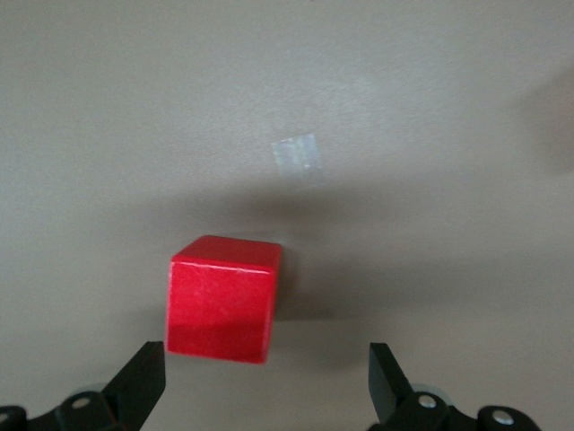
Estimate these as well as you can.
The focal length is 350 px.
How far should the fingers shift up or down, in the wrist frame, to be in line with the red block?
Answer:
up 0.037 metres
How far do the fingertips need to slide left or right to match up with the red block?
Answer:
left 0.020 metres
